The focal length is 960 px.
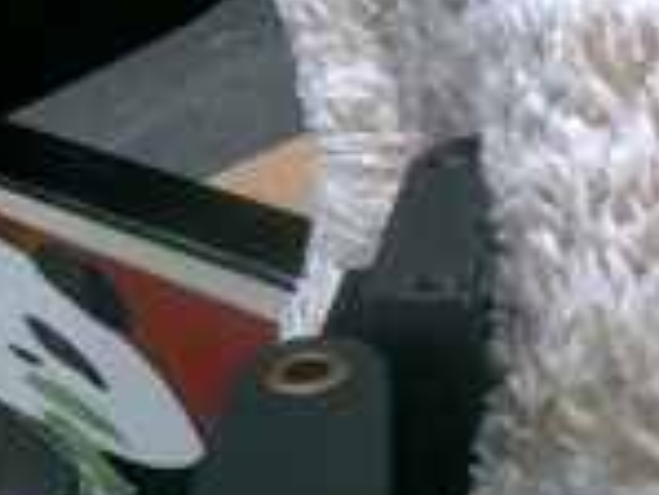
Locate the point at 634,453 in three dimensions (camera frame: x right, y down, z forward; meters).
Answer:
(0.024, 0.017, 0.075)

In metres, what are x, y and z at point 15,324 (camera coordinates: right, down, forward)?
(-0.057, 0.014, 0.203)

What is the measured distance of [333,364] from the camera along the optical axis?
72 millimetres

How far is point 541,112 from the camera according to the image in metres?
0.083

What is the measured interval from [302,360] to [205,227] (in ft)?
0.258

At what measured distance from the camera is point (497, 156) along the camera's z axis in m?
0.087

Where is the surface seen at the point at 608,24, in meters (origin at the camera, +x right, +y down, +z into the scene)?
(0.024, -0.020, 0.081)

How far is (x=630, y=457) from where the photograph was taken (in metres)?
0.075

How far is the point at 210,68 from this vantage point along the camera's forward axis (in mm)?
1434

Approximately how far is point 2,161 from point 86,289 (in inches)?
1.00

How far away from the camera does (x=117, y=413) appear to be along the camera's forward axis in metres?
0.198

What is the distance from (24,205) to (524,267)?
0.360 ft

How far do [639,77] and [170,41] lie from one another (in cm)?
146.0

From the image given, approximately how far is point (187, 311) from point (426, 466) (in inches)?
3.37

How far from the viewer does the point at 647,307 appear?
0.252 feet

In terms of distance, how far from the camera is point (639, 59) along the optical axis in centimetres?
8.0

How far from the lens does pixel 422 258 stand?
78 millimetres

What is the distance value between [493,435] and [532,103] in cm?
2.9
